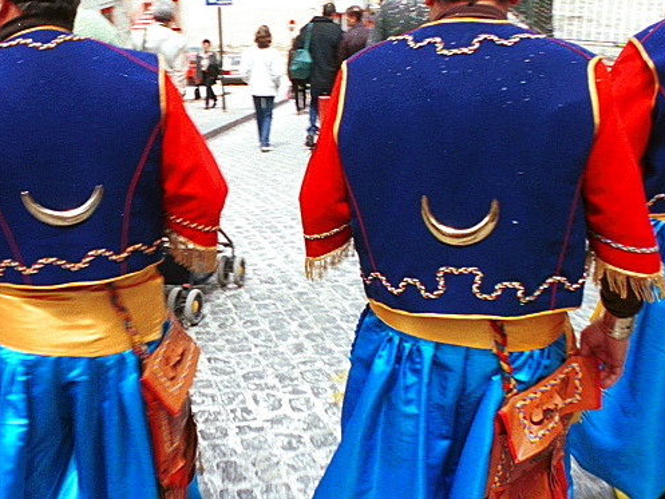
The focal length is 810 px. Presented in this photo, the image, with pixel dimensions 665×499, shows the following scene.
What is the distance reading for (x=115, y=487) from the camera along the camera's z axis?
2210mm

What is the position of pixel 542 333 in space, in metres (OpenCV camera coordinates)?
(0.54, 0.22, 2.18)

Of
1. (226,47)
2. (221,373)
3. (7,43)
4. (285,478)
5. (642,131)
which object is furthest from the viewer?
(226,47)

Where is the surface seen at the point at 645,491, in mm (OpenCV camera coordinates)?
(1062, 829, 2868)

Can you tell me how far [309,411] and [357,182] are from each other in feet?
6.45

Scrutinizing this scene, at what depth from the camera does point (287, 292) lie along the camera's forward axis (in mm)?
5412

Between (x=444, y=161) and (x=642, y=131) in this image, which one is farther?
(x=642, y=131)

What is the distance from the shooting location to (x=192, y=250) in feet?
7.24

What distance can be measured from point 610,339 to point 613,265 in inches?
11.9

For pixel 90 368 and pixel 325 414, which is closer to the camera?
pixel 90 368

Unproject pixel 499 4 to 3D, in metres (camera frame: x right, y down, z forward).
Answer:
(0.41, -0.60, 2.05)

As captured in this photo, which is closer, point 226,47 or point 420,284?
point 420,284

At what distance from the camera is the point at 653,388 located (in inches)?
110

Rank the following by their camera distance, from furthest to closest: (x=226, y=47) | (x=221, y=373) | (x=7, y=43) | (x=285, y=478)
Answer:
(x=226, y=47) > (x=221, y=373) > (x=285, y=478) > (x=7, y=43)

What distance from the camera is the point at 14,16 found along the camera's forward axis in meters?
1.97

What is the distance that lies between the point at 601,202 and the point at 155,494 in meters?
1.43

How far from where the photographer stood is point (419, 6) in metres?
5.73

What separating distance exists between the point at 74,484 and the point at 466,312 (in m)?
1.16

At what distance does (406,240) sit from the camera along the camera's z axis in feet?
6.76

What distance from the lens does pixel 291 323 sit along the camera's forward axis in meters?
4.88

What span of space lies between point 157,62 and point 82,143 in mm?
313

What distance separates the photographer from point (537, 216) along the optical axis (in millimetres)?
1993

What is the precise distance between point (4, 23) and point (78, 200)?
1.58 ft
